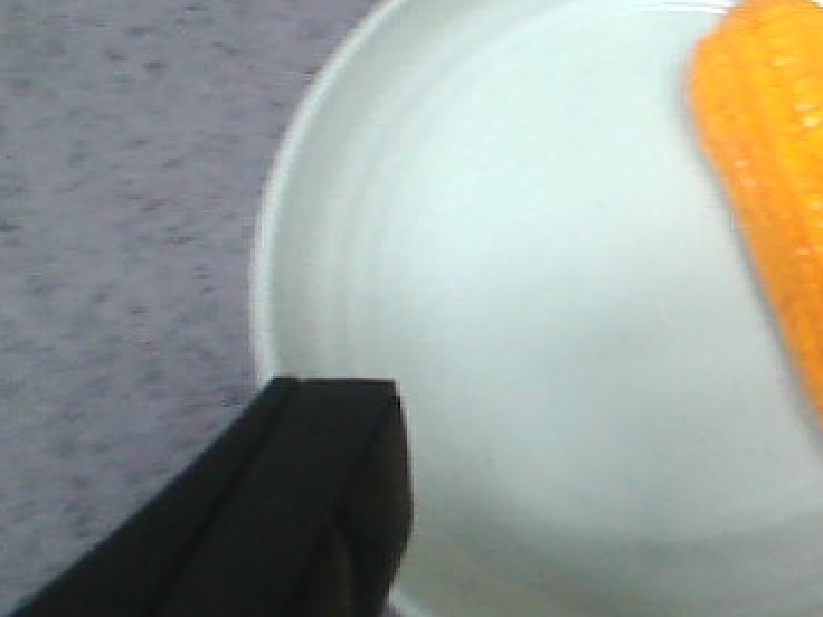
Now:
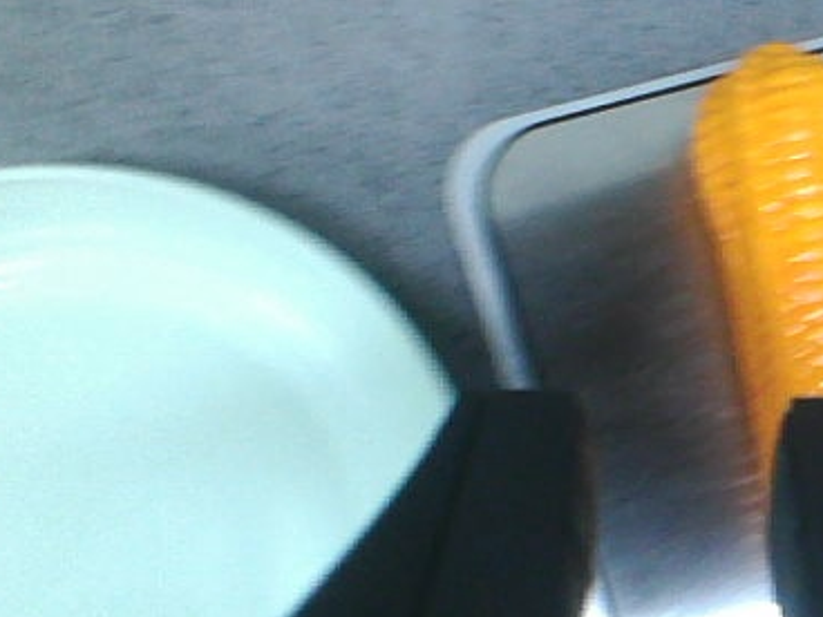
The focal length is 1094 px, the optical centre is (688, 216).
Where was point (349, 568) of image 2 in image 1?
on the gripper
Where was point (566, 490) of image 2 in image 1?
on the gripper
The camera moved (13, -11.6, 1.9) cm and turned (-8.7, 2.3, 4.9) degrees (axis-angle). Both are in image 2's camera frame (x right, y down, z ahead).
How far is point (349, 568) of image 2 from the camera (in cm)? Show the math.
Match in image 1: it moves with the camera, so can't triangulate
Depth ≈ 8.3 cm
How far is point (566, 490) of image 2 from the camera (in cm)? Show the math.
Match in image 1: it moves with the camera, so can't triangulate
Depth ≈ 9.5 cm
